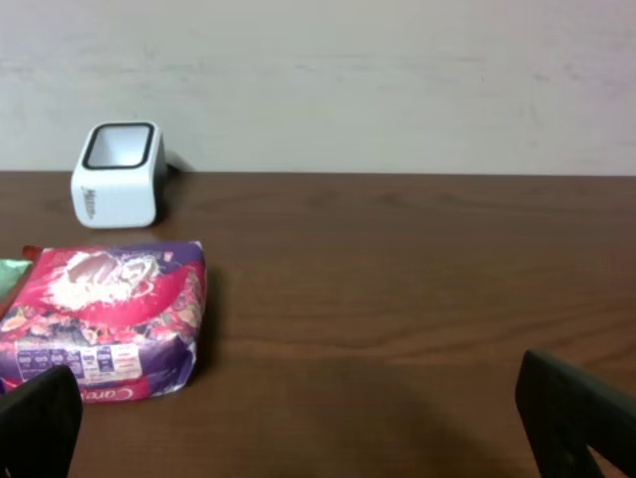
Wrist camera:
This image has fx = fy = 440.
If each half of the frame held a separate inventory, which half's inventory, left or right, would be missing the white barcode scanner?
right
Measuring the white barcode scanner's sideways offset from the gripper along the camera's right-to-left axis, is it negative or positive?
positive
